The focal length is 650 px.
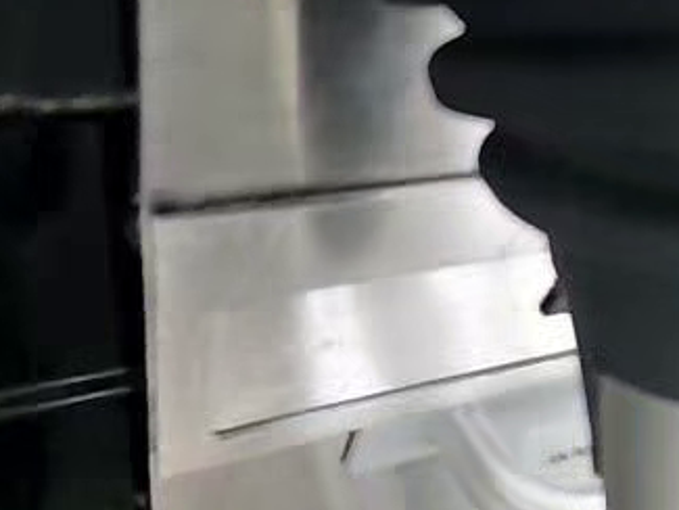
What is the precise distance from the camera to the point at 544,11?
5.8cm

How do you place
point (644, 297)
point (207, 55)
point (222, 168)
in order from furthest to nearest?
point (222, 168) → point (207, 55) → point (644, 297)

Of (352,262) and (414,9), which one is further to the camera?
(352,262)

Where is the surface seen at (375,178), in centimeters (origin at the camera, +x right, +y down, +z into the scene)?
(0.7, -1.5, 12.9)

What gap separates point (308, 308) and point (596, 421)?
0.074 metres

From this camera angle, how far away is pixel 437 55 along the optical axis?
0.072 metres

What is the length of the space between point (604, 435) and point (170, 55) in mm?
80

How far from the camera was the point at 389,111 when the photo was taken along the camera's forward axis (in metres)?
0.111

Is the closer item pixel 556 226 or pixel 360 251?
pixel 556 226

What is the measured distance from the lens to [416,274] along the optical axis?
0.143 metres

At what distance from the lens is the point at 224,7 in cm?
9.1

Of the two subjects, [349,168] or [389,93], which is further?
[349,168]

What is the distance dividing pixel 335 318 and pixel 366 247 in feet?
0.066

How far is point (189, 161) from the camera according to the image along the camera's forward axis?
12.8cm

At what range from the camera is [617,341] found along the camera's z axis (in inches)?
2.90

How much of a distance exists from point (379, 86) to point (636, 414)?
61mm

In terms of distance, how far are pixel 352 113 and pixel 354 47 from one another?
12 millimetres

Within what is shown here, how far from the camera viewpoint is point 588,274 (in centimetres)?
6.9

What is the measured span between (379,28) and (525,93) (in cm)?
4.3

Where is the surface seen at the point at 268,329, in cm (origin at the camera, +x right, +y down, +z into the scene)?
(-1.6, 1.7, 14.7)

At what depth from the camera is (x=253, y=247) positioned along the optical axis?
0.138 m

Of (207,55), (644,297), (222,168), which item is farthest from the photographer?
(222,168)

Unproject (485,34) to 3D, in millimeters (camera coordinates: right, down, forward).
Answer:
(14, -21, 65)
